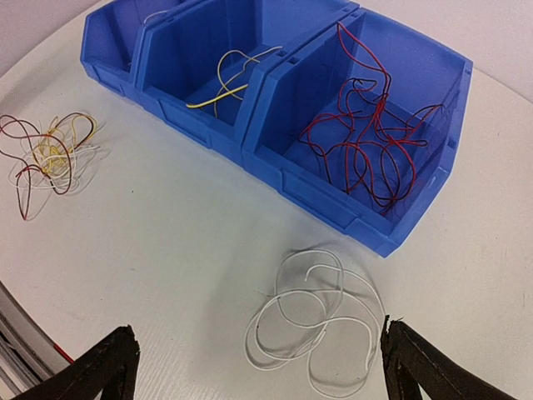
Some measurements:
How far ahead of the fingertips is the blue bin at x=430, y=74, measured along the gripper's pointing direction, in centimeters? Looks like 25.6 cm.
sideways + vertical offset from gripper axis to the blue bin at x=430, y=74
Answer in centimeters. Shift 20.8 cm to the right and 9.9 cm up.
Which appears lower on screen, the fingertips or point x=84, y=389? In the photo, point x=84, y=389 appears lower than the fingertips.
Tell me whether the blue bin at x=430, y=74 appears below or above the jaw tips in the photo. The blue bin at x=430, y=74 appears above the jaw tips in the photo.
